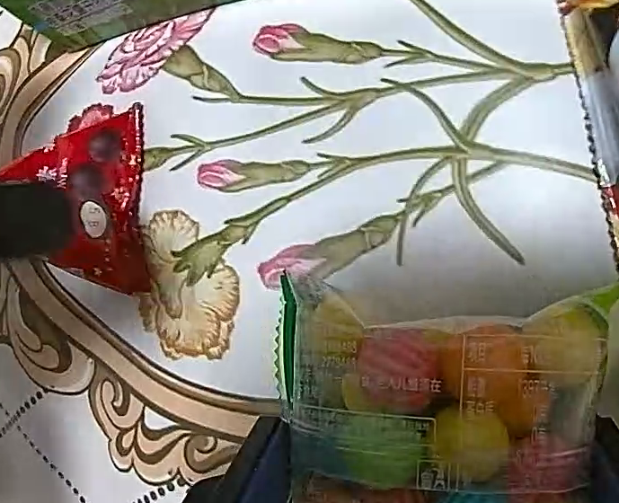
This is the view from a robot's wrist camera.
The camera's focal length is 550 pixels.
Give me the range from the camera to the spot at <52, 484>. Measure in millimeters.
168 mm
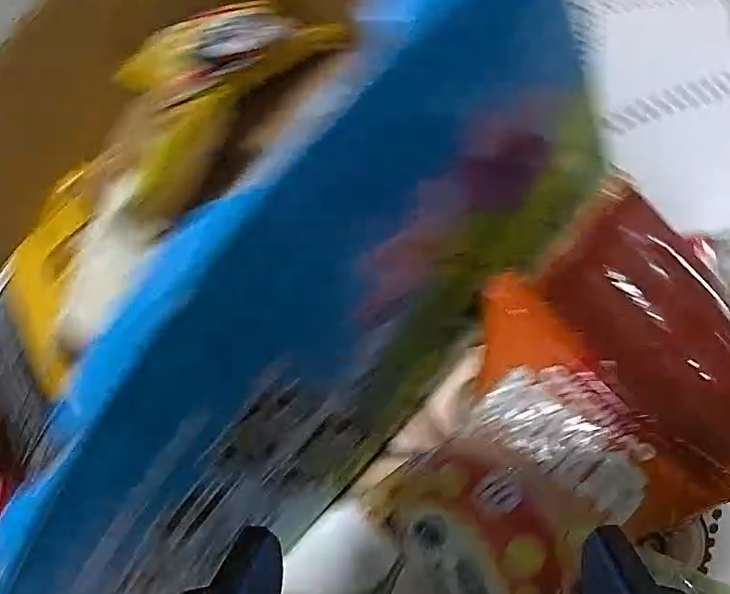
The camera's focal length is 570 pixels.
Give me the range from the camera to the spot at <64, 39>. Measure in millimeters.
250 mm
